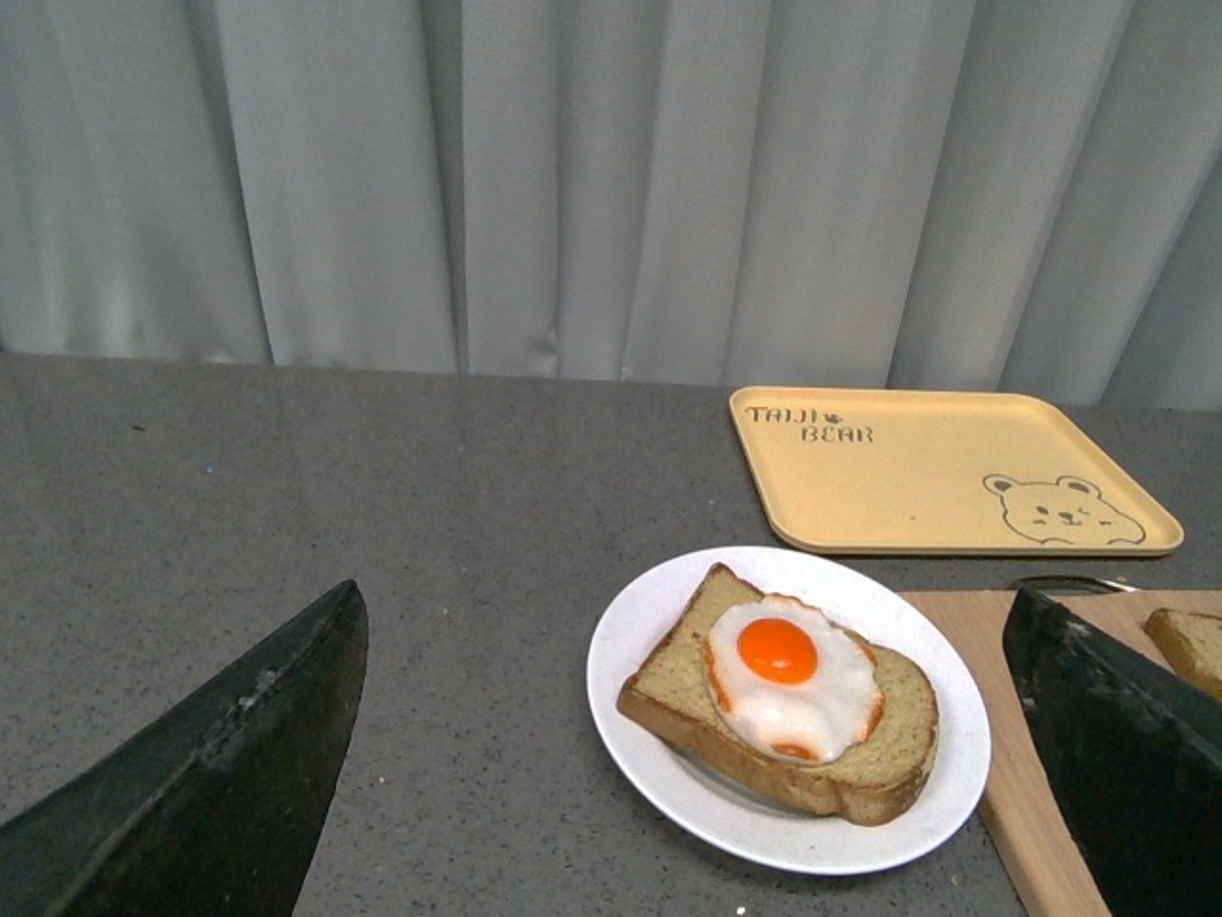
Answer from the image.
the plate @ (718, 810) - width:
19.8 cm.
